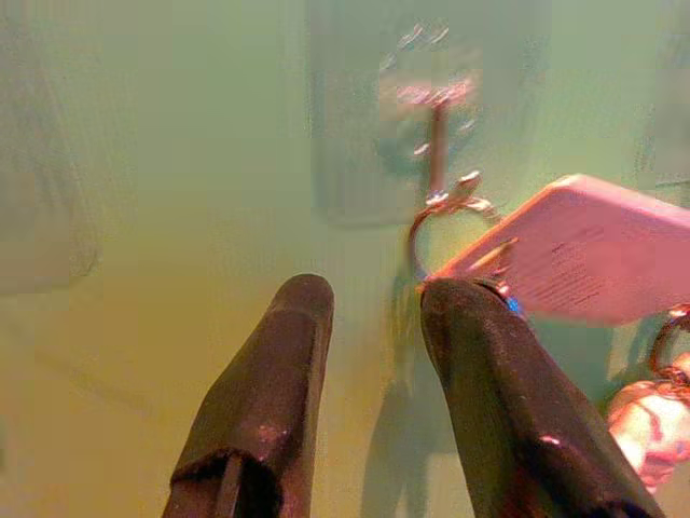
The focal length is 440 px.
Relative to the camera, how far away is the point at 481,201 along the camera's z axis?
113 millimetres

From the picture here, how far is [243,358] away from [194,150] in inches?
1.83

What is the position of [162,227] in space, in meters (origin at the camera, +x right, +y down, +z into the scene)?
(-0.041, -0.007, 0.096)

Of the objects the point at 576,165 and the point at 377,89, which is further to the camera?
the point at 576,165

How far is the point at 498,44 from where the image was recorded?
0.321 ft

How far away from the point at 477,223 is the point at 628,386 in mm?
101

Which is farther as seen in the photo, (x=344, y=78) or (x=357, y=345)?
(x=357, y=345)

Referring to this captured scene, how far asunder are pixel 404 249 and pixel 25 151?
0.274 feet

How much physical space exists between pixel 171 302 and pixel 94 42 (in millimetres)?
55

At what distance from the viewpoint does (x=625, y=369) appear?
6.29 inches

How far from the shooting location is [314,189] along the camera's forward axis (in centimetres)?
10.1

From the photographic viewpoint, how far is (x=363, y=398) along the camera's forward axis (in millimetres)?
128

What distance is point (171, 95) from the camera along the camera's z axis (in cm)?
8.6

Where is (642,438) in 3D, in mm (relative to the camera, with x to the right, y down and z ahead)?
(102, 63, 152)

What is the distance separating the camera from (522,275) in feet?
0.370

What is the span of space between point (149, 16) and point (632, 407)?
0.185 m

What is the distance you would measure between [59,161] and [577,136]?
0.120 metres

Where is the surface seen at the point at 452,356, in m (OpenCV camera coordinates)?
(0.020, 0.019, 0.086)

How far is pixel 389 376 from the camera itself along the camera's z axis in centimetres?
12.8

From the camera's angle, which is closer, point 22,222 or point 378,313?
point 22,222

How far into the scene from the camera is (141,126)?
0.087 meters
